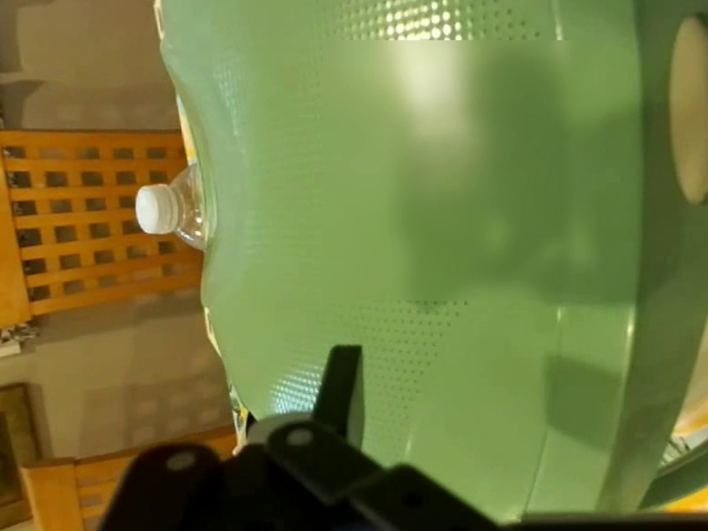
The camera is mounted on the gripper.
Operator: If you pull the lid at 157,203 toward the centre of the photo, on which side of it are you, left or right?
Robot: Right
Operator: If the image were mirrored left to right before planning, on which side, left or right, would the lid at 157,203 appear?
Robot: Right
